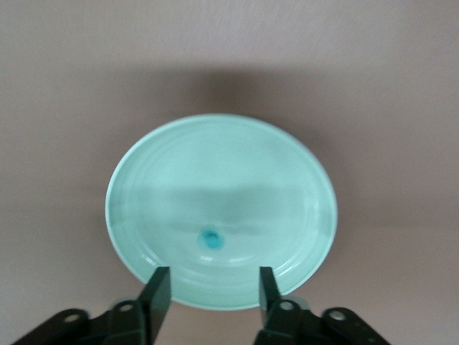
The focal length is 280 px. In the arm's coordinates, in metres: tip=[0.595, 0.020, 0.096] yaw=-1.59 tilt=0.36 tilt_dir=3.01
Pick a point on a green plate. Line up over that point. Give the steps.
Green plate: pixel (217, 197)
Going straight down, the gripper lands at: (224, 196)
Error right in the picture ≈ -0.006 m
Error up in the picture ≈ -0.001 m
Picture right, in the arm's axes = (cos(yaw), sin(yaw)) = (cos(-1.59), sin(-1.59)) = (-0.019, -1.000)
Picture up, in the arm's axes = (-sin(yaw), cos(yaw)) = (1.000, -0.019)
Move = error right · picture right + error up · picture up = -0.006 · (-0.019, -1.000) + (-0.001) · (1.000, -0.019) = (-0.001, 0.006) m
Goal = tip + move = (0.595, 0.020) + (-0.001, 0.006) = (0.594, 0.026) m
Length of the move = √((-0.001)² + 0.006²) = 0.006 m
Already lined up (within 0.02 m)? 0.006 < 0.02, so yes
